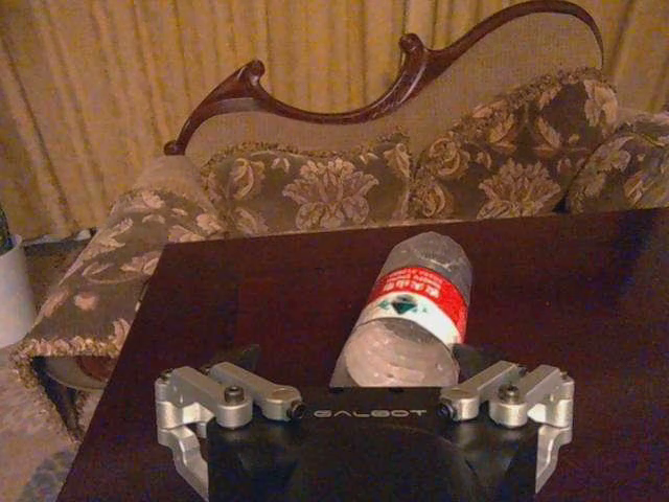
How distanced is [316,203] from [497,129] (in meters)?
0.661

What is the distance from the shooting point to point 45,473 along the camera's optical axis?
1020 mm

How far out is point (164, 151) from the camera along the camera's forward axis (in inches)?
58.08

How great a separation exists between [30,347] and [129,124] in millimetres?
1544

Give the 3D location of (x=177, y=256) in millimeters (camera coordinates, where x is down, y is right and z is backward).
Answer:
(1, -156, -404)

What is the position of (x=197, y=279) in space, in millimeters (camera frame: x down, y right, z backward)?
(21, -125, -370)

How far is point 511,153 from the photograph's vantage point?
1393 millimetres

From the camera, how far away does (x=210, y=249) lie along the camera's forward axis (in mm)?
416

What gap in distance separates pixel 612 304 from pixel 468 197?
112.0cm

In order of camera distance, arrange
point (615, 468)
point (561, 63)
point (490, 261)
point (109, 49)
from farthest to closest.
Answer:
point (109, 49) > point (561, 63) > point (490, 261) > point (615, 468)

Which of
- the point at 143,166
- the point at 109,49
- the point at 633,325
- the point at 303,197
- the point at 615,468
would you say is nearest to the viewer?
the point at 615,468

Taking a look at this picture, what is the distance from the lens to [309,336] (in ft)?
1.002

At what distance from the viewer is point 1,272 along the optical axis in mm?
1408

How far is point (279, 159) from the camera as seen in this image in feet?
4.306

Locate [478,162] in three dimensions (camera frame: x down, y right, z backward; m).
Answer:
(-0.315, 0.479, -1.385)

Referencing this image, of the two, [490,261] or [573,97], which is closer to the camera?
[490,261]

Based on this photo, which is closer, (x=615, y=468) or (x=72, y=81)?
(x=615, y=468)

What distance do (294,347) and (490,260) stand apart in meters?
0.212

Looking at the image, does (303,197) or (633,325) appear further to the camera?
(303,197)

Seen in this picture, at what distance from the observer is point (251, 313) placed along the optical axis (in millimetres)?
328

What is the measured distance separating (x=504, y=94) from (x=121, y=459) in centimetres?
152.6

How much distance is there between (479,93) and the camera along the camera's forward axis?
1477 millimetres

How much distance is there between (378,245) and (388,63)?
1.801 meters
